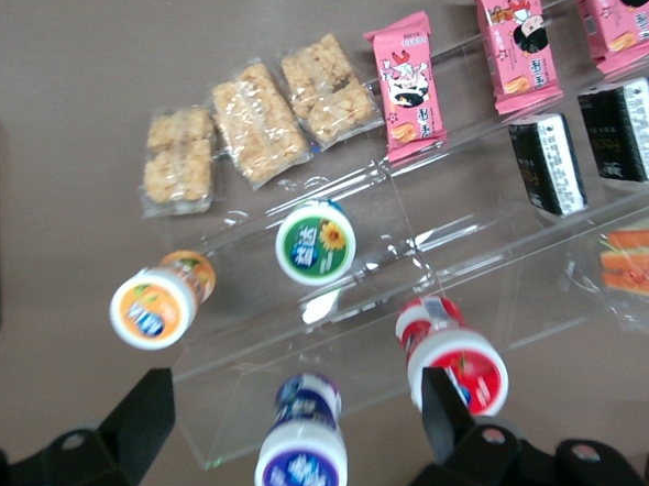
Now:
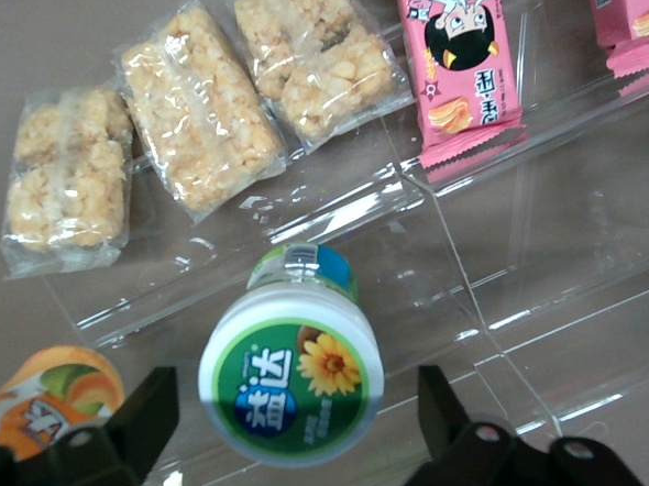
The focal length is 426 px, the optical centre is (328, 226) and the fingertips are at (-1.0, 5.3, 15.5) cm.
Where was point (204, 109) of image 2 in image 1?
[262, 123]
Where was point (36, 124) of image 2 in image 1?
[160, 128]
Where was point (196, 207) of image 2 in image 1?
[255, 180]
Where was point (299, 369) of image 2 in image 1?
[319, 237]
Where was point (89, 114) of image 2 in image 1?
[193, 123]
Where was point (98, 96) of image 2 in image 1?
[198, 112]
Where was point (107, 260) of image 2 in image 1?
[202, 208]
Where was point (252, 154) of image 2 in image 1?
[290, 150]
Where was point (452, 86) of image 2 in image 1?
[404, 116]
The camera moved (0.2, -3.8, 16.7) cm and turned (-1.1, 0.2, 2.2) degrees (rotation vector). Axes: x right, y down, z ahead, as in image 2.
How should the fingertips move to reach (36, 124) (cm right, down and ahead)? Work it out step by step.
Same point in image 1: (160, 128)
Lens distortion: small
Corrected for the turn = (160, 128) rotated by (1.1, -0.2, -2.2) degrees = (154, 126)
Parallax in x = 154 - 36 = 118 px
Pixels from centre = 154 - 328 = -174 px
Depth = (focal length * move right - pixels from centre * move ahead) / parallax = (426 * 0.2 - (-174) * 16.7) / 118 = (85.2 - (-2905.8)) / 118 = 2991 / 118 = 25.3 cm
Right of the camera ~ -17.5 cm
Down from the camera ~ -6.1 cm
From the fingertips = (right, down, depth) - fingertips = (-17.5, -6.1, 25.3) - (-1.0, 5.3, 15.5) = (-16.5, -11.4, 9.8) cm
Between the fingers? no
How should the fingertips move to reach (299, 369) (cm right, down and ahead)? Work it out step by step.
Same point in image 1: (319, 237)
Lens distortion: small
Corrected for the turn = (319, 237) rotated by (1.1, -0.2, -2.2) degrees = (318, 229)
Parallax in y = 229 - 369 = -140 px
Pixels from centre = 229 - 226 = 3 px
Depth = (focal length * move down - pixels from centre * move ahead) / parallax = (426 * (-3.8) - 3 * 16.7) / (-140) = (-1618.8 - 50.1) / (-140) = -1668.9 / (-140) = 11.9 cm
Right of the camera = (x - centre x) * depth / focal length = (299 - 328) * 11.9 / 426 = -0.8 cm
Down from the camera = (y - centre y) * depth / focal length = (369 - 226) * 11.9 / 426 = 4.0 cm
From the fingertips = (right, down, depth) - fingertips = (-0.8, 4.0, 11.9) - (-1.0, 5.3, 15.5) = (0.2, -1.3, -3.6) cm
Between the fingers? maybe
